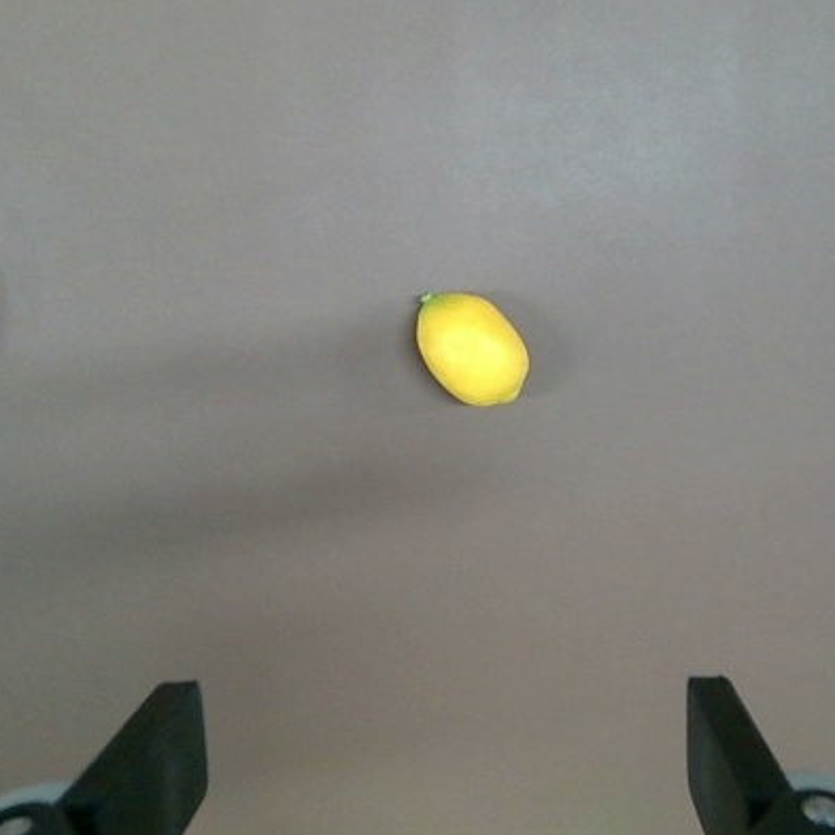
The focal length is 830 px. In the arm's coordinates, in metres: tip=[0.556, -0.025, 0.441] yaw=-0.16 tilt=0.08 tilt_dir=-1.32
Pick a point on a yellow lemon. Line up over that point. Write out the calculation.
Yellow lemon: pixel (472, 349)
Where the gripper would land: (462, 371)
Offset right in the image ~ 0.007 m
Offset up in the image ~ 0.014 m
Image right, in the arm's axes = (cos(yaw), sin(yaw)) = (cos(-0.16), sin(-0.16)) = (0.987, -0.159)
Image up, in the arm's axes = (-sin(yaw), cos(yaw)) = (0.159, 0.987)
Move = offset right * image right + offset up * image up = 0.007 * (0.987, -0.159) + 0.014 * (0.159, 0.987) = (0.009, 0.013) m
Goal = tip + move = (0.556, -0.025) + (0.009, 0.013) = (0.565, -0.012) m
Length of the move = sqrt(0.009**2 + 0.013**2) = 0.016 m
Already lined up (within 0.02 m)? 0.016 < 0.02, so yes
